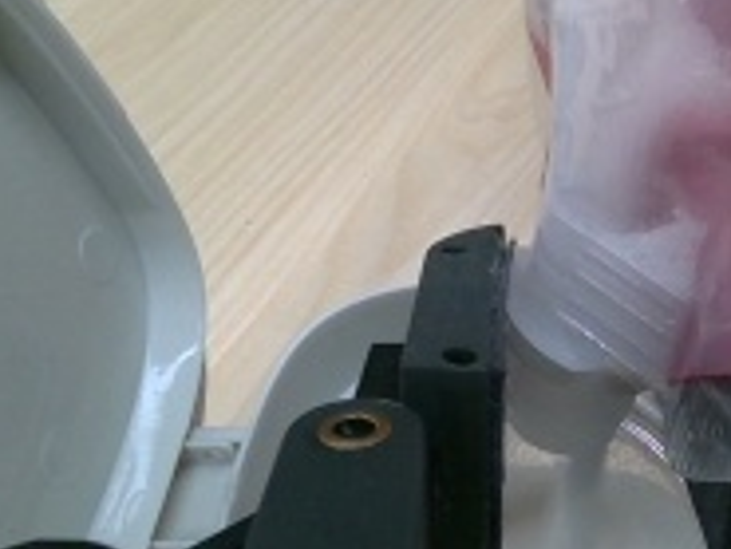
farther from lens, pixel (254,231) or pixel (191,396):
Pixel (254,231).
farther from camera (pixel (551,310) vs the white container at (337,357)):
The white container at (337,357).
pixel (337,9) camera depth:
39.1 cm.
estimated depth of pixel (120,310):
13.4 cm.
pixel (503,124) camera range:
31.6 cm.
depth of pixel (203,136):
35.4 cm.
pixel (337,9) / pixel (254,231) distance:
13.2 cm.
